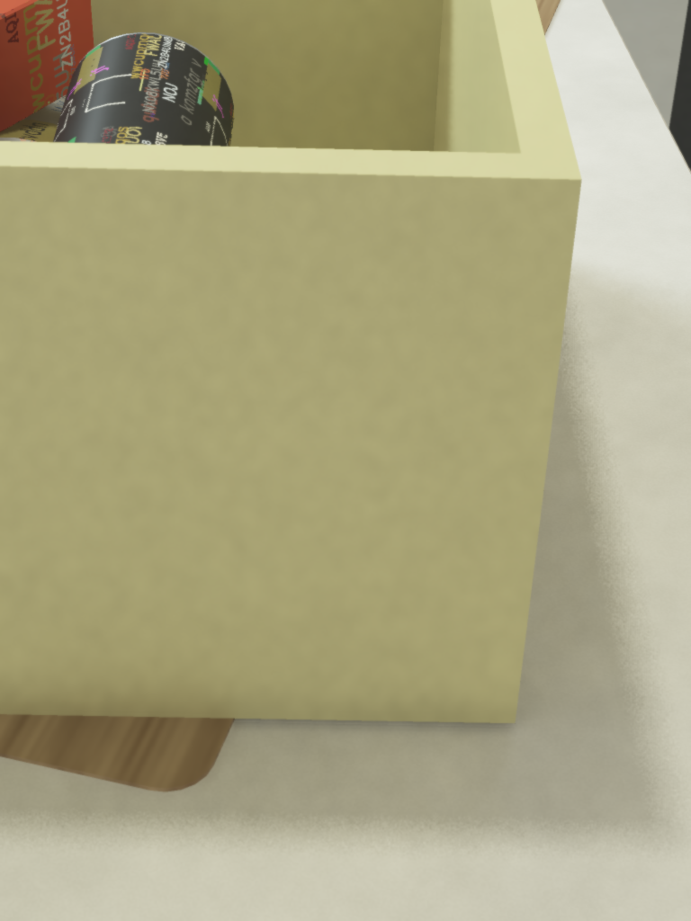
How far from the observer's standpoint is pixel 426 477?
0.41 meters

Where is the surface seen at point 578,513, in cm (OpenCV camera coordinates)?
(7.8, 1.8, 54.8)

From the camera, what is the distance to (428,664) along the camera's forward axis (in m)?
0.45

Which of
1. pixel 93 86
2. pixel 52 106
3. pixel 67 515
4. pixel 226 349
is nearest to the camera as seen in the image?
pixel 226 349

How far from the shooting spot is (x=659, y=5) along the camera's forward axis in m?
3.14

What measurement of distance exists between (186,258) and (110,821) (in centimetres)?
15.5

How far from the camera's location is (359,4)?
0.64 metres

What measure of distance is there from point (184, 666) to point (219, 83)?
0.601 feet

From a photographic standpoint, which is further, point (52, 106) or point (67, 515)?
point (52, 106)

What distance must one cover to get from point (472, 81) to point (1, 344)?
0.611 feet

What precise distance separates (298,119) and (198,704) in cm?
29.2

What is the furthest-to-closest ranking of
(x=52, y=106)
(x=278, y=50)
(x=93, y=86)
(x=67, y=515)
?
(x=278, y=50), (x=52, y=106), (x=93, y=86), (x=67, y=515)

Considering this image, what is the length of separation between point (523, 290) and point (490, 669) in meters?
0.12

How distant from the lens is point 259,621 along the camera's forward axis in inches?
17.46

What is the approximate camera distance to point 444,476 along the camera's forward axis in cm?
41.5

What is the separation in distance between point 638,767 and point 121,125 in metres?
0.23

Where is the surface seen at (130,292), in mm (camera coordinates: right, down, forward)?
(-50, -39, 383)

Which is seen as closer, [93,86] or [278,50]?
[93,86]

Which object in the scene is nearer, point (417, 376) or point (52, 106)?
point (417, 376)

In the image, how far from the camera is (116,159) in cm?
36.8

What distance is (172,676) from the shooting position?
45.6cm

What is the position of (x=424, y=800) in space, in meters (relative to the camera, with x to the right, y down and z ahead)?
(0.021, 0.092, 0.444)

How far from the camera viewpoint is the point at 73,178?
0.37 metres
